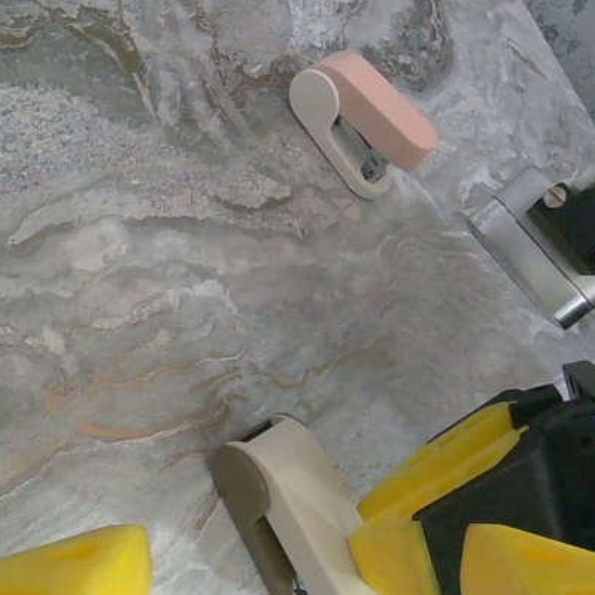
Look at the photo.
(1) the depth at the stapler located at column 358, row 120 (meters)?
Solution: 0.258 m
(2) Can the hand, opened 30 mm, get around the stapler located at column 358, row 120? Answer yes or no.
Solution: no
